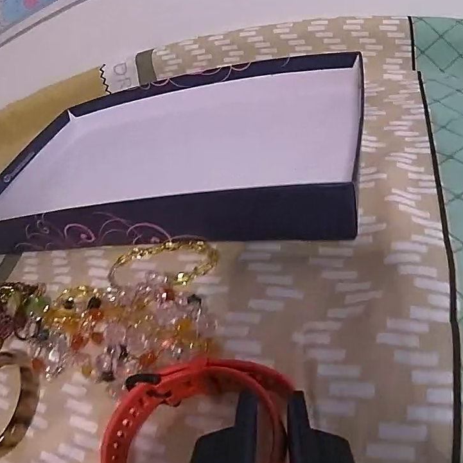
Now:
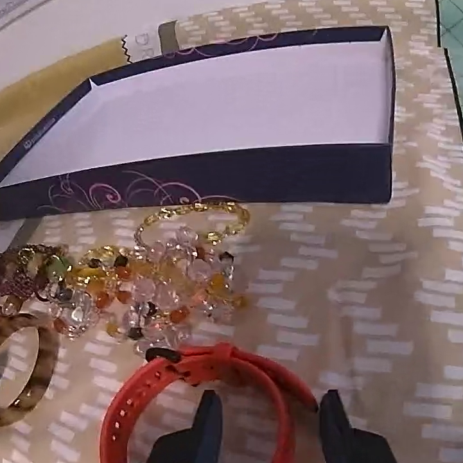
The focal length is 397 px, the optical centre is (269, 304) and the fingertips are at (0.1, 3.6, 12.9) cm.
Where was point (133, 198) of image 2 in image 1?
[106, 238]
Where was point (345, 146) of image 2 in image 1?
[310, 185]
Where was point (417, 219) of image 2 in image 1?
[384, 256]
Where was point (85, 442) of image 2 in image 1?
out of view
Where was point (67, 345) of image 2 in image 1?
[45, 385]
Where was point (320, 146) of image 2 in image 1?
[286, 187]
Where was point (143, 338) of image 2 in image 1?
[115, 381]
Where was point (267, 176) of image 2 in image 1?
[235, 217]
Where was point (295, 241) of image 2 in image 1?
[262, 281]
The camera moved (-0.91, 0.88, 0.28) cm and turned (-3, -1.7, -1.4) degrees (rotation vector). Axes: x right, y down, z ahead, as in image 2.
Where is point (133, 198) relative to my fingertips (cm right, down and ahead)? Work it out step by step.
Same point in image 1: (106, 238)
Lens distortion: too large to triangulate
Estimated depth: about 20.9 cm
Right of the camera: about -7.7 cm
Down from the camera: about -6.0 cm
Offset = (right, down, depth) - fingertips = (-7.7, -6.0, 20.9) - (0.1, 3.6, 12.9) = (-7.8, -9.6, 8.0) cm
Between the fingers? no
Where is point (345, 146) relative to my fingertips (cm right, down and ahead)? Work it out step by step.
Same point in image 1: (310, 185)
Lens distortion: too large to triangulate
Estimated depth: about 15.2 cm
Right of the camera: about 3.1 cm
Down from the camera: about -6.5 cm
Offset = (right, down, depth) - fingertips = (3.1, -6.5, 15.2) - (0.1, 3.6, 12.9) = (3.0, -10.1, 2.3) cm
Between the fingers? no
